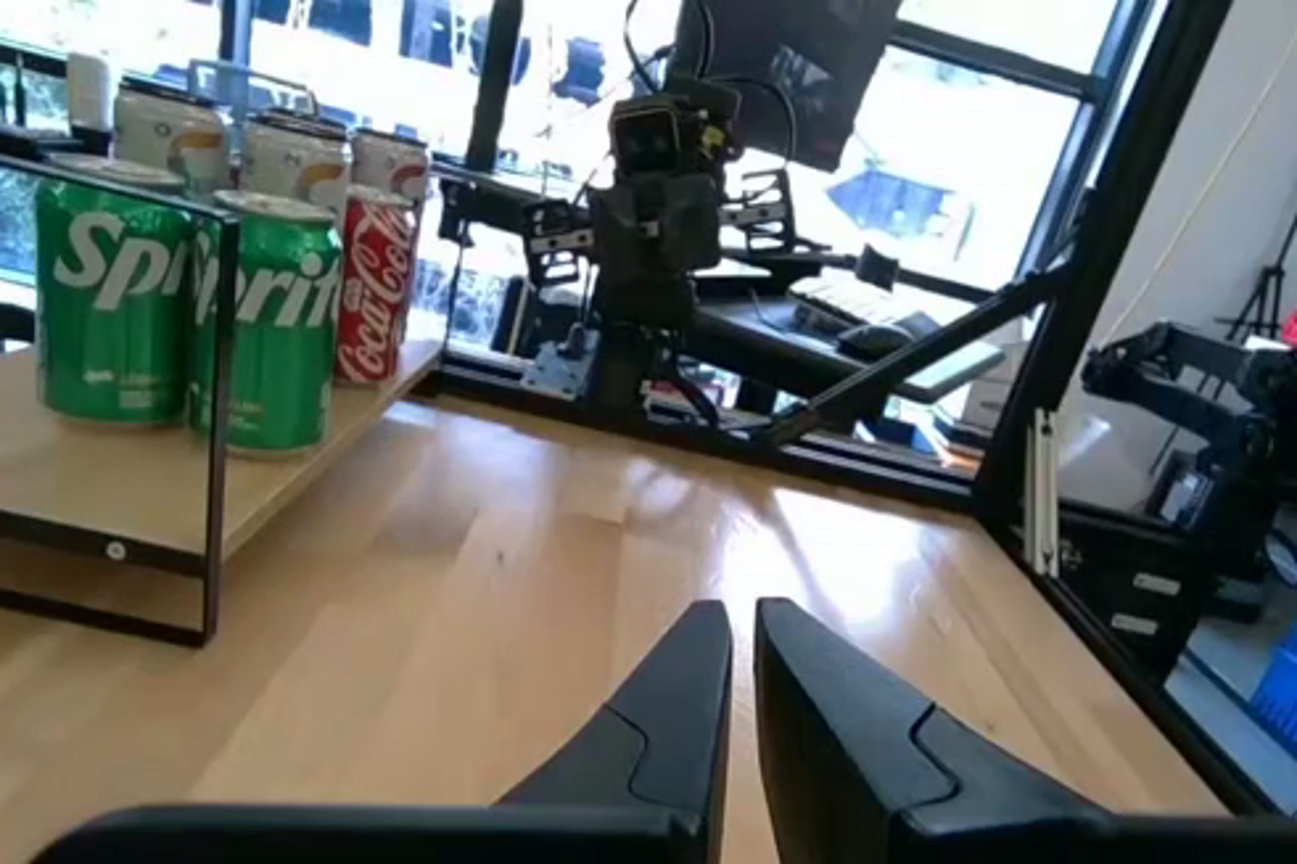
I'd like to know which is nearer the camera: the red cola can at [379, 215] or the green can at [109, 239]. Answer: green can
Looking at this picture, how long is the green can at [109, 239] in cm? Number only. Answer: 10.7
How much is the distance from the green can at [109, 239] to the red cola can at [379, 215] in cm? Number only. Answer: 17.4
